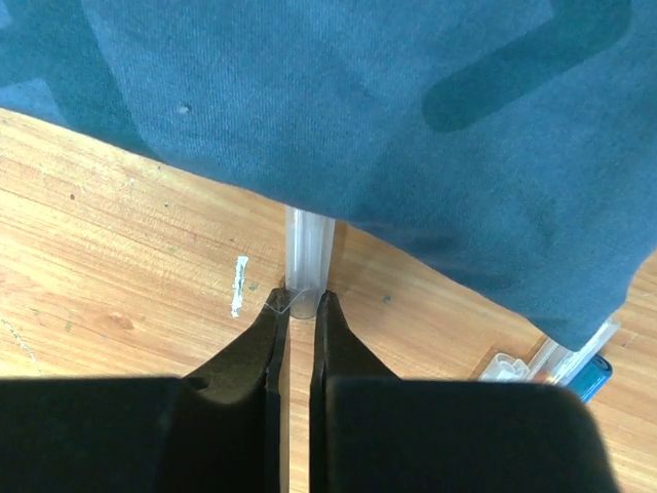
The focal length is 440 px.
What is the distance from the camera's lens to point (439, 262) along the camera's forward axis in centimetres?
9.3

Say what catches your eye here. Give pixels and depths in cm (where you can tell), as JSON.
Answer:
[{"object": "clear cap", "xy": [308, 258]}, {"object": "blue cap", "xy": [595, 375], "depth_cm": 15.6}]

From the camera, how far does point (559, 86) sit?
0.074 meters

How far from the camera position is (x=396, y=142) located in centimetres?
7.6

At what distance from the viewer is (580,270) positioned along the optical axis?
89 millimetres

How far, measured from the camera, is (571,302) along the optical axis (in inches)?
3.71

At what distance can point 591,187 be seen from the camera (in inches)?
3.17

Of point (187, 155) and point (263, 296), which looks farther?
point (263, 296)

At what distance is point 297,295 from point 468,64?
8.8 cm

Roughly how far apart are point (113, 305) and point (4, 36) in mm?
107

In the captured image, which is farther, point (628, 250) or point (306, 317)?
point (306, 317)

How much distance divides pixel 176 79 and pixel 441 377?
14.4cm

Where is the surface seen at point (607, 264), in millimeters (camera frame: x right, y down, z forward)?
(56, 4, 88)

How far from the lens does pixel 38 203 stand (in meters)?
0.136

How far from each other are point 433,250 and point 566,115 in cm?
3.4

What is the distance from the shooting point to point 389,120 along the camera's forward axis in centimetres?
7.5

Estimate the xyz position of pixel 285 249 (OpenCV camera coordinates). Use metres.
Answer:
(-0.014, 0.001, 0.143)
